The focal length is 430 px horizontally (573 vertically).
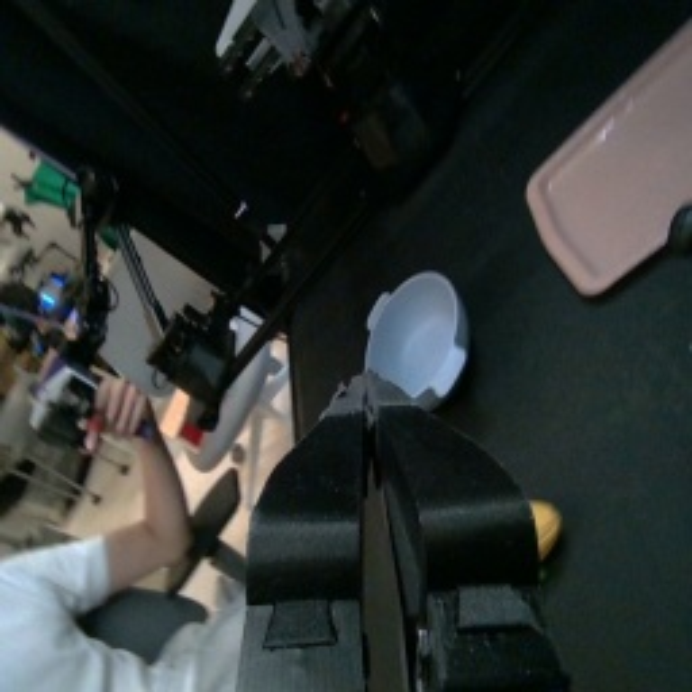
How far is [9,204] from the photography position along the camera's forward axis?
252.9cm

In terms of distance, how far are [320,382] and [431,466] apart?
553mm

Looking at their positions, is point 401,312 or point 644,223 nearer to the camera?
point 644,223

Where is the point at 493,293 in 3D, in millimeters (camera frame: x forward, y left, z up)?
(474, -162, 42)

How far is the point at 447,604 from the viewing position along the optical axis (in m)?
0.071

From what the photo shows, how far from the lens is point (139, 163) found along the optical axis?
0.693 m

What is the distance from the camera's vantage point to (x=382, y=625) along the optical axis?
0.408m

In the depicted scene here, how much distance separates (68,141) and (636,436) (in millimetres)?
790

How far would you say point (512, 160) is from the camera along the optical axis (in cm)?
52.7

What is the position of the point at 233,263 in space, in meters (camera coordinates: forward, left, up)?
(0.816, 0.220, 0.116)

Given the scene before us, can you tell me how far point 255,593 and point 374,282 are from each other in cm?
57.9

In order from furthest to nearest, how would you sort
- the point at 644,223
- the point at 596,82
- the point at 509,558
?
the point at 596,82 > the point at 644,223 > the point at 509,558

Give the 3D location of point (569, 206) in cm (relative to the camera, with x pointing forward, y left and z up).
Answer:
(43.4, -22.7, 10.6)

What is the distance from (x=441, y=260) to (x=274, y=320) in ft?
1.070

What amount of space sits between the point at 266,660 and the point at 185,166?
73.7 centimetres

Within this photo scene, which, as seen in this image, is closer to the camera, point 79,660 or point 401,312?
point 401,312

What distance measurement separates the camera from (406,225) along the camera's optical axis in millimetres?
634

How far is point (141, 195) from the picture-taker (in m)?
0.714

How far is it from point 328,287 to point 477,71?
1.107 feet

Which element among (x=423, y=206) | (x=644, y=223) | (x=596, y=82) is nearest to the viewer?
(x=644, y=223)

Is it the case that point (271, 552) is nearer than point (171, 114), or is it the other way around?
point (271, 552)

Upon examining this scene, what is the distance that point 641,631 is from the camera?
275mm

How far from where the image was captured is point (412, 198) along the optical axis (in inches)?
25.53
